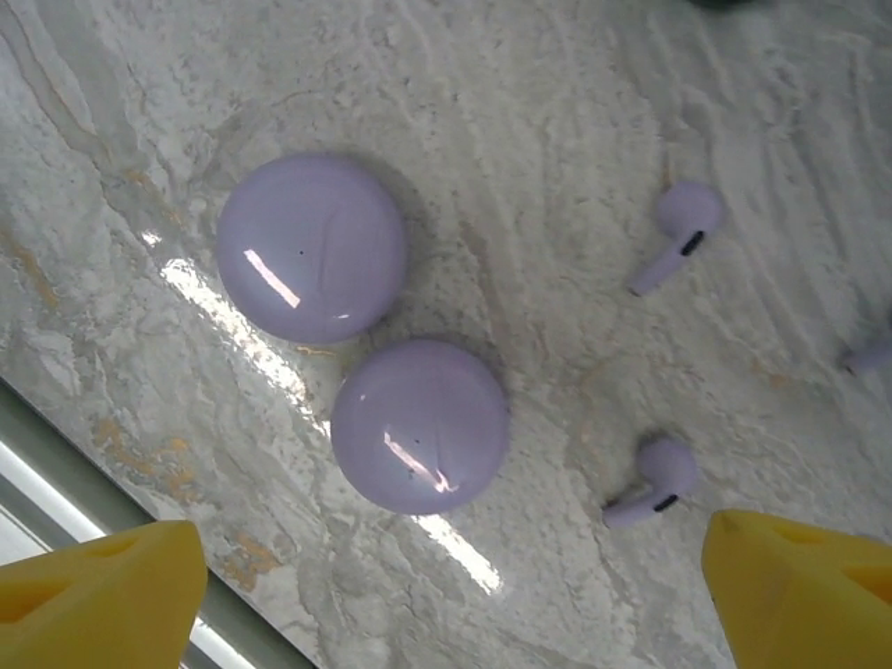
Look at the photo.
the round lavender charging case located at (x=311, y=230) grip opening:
0.048 meters
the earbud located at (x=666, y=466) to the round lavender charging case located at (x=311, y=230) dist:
0.119 meters
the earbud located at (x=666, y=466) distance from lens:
0.158 meters
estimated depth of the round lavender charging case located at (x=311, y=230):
0.135 meters
